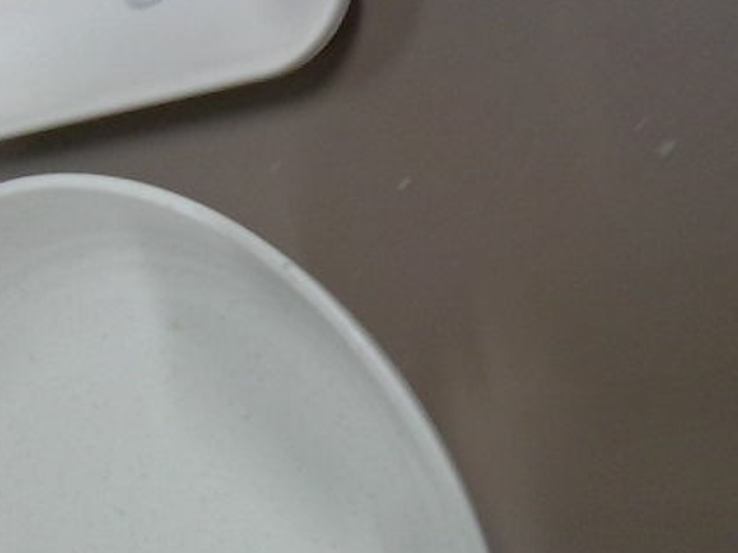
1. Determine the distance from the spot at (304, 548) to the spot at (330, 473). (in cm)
Approx. 1.7 centimetres.
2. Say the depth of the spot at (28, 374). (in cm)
Approx. 20.8 centimetres.
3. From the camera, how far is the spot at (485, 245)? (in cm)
Approx. 23.4 centimetres.
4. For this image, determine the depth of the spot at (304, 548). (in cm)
Approx. 17.7 centimetres.
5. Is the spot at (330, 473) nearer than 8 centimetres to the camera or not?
No.
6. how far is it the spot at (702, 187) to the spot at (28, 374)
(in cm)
Approx. 18.1 centimetres.
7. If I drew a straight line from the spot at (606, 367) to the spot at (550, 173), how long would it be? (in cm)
Approx. 5.7 centimetres.
